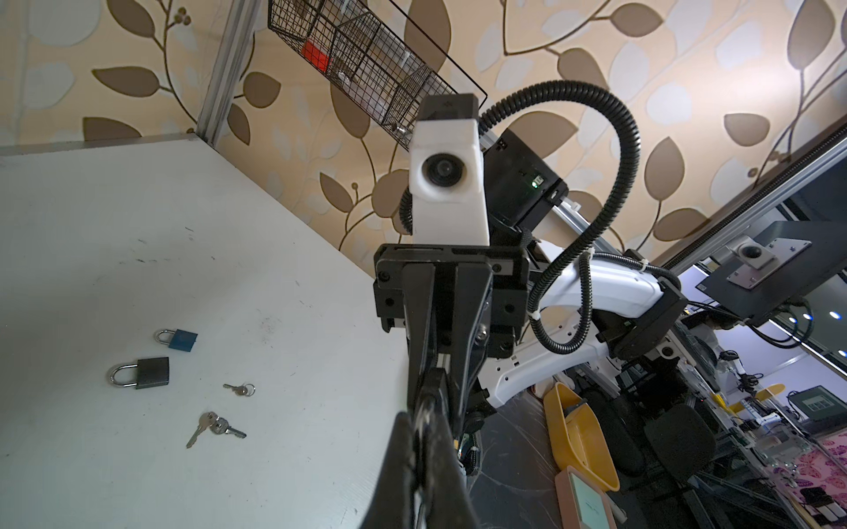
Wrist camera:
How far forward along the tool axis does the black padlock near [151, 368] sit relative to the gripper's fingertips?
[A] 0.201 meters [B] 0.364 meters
[A] 0.201 meters

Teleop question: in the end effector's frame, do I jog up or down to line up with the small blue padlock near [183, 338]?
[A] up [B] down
[B] down

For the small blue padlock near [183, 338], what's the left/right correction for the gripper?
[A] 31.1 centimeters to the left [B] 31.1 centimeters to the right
[A] 31.1 centimeters to the left

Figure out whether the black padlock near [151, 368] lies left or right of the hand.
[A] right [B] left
[B] left

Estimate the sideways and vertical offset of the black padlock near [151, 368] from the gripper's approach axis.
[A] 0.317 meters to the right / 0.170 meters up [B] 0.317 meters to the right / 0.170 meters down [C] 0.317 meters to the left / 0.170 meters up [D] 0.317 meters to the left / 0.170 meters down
[D] 0.317 meters to the left / 0.170 meters down

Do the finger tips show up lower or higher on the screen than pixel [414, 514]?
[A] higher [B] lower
[A] higher

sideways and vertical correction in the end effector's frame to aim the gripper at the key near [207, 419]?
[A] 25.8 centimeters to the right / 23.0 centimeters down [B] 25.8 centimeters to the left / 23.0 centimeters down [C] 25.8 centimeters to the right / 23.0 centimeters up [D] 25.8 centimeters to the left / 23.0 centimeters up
[B] 25.8 centimeters to the left / 23.0 centimeters down

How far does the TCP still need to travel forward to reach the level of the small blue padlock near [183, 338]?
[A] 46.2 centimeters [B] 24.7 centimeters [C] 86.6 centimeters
[B] 24.7 centimeters

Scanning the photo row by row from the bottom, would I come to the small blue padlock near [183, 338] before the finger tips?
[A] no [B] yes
[A] no

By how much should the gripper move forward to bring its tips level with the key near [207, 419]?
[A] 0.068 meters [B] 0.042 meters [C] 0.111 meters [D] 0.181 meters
[D] 0.181 meters

